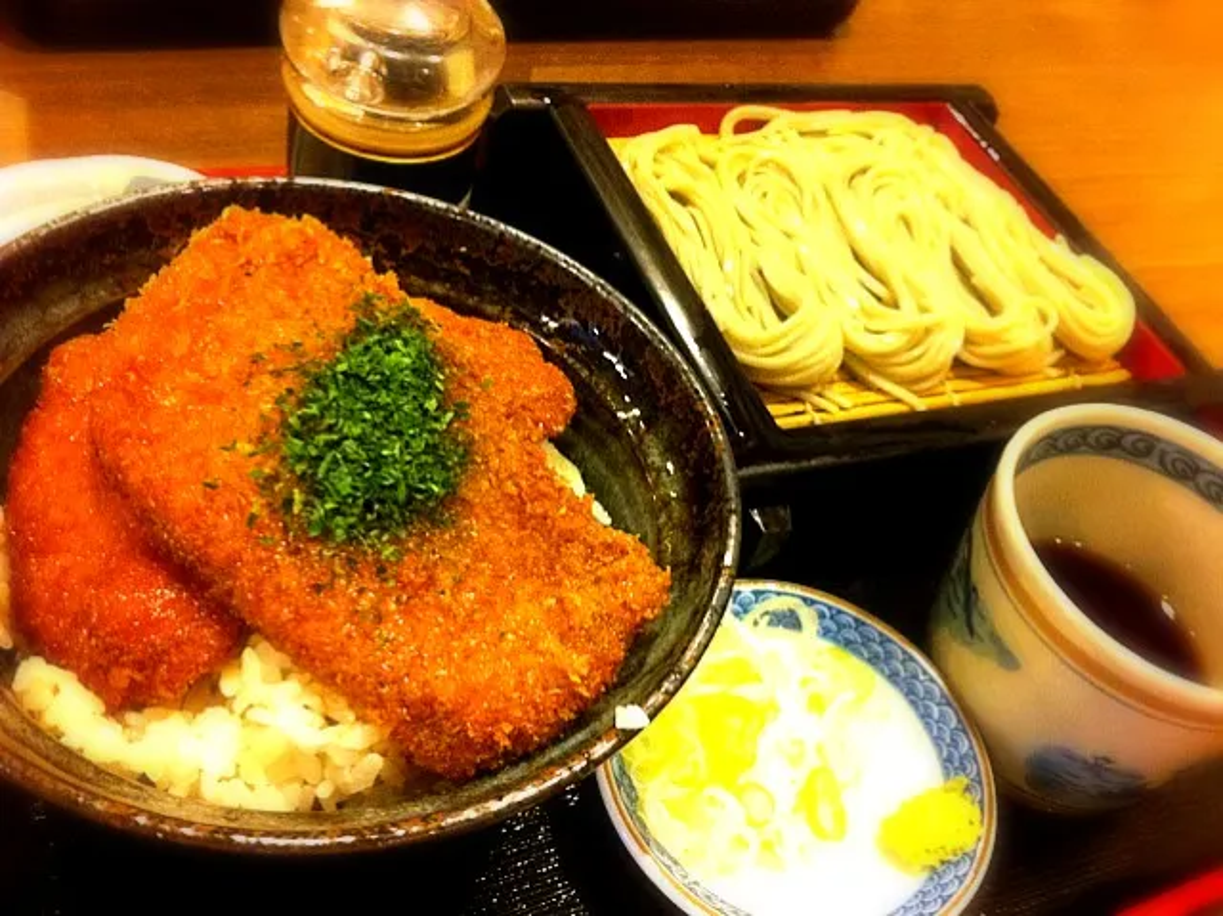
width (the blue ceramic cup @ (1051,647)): 0.066 meters.
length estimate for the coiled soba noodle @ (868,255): 0.161 meters.
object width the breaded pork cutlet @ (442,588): 0.079 meters.
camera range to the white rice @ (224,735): 0.361 meters.
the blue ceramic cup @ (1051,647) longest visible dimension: 0.096 meters.
